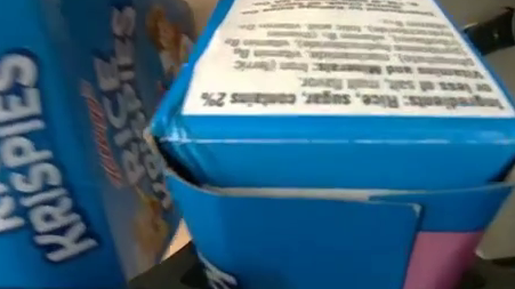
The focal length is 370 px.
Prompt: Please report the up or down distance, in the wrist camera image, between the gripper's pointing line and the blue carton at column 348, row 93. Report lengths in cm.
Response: Offset is 4.5 centimetres up.

